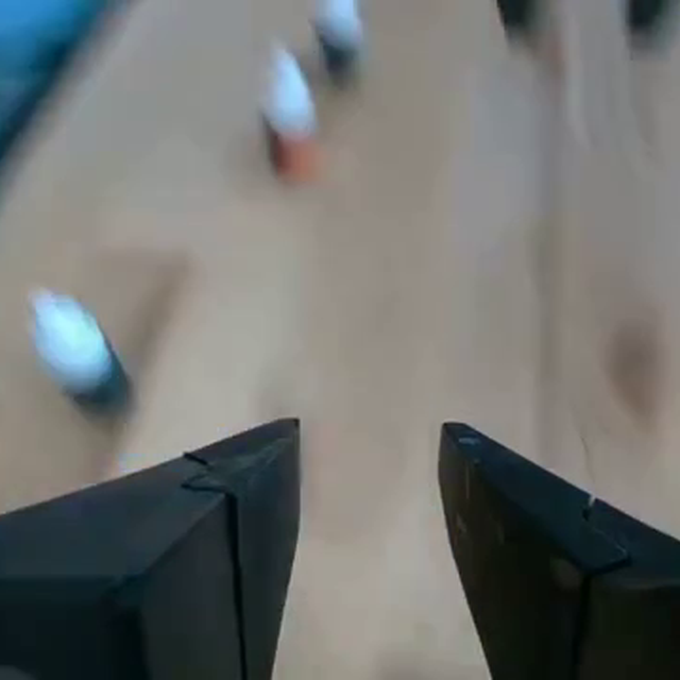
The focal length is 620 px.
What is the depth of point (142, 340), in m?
0.216
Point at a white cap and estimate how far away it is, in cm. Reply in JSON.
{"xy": [67, 333], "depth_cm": 16.6}
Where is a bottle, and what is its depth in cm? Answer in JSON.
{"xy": [289, 110], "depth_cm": 22.6}
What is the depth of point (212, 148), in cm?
27.3
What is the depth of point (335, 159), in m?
0.265
